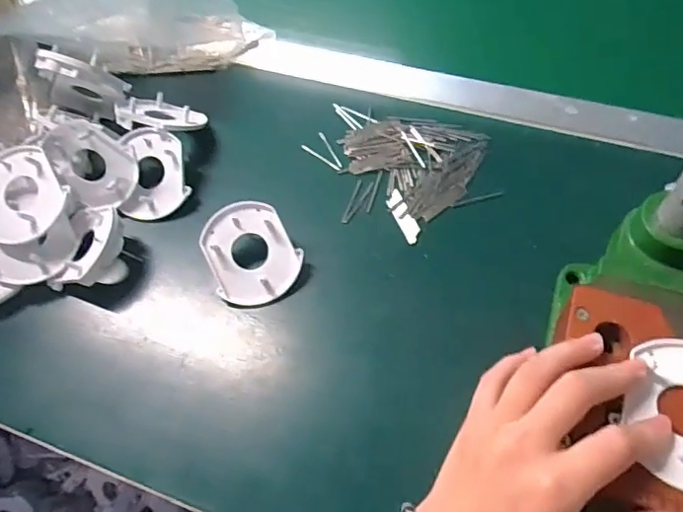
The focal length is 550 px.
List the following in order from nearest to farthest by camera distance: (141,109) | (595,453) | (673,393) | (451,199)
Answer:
(595,453), (673,393), (451,199), (141,109)

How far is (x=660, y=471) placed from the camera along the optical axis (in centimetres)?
25.0

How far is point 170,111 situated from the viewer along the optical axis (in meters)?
0.47

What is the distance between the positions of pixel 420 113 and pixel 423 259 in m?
0.14

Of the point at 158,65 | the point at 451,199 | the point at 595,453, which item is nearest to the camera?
the point at 595,453

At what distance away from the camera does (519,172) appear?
42.3 centimetres

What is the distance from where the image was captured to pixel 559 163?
424mm

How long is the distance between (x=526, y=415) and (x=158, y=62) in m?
0.45

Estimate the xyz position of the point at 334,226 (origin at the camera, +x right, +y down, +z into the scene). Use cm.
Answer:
(-0.5, -2.3, 41.5)

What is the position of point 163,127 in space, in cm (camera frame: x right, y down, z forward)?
(-13.9, -10.1, 42.9)

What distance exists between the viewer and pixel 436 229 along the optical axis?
0.41 meters

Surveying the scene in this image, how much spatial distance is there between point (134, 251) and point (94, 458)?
0.15 meters

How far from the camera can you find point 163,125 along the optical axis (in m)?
0.43

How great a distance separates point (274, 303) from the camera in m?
0.39

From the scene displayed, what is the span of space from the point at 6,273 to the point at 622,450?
1.298ft

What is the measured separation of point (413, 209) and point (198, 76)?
25.9 centimetres

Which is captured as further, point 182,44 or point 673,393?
point 182,44

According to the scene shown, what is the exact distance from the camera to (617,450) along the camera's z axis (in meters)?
0.24

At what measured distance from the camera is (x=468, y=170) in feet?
1.40

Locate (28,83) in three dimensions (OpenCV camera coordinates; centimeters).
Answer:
(-27.9, -15.5, 48.9)

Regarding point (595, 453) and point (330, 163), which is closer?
point (595, 453)

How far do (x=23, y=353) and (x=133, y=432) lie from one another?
102mm

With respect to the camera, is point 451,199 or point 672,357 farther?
point 451,199
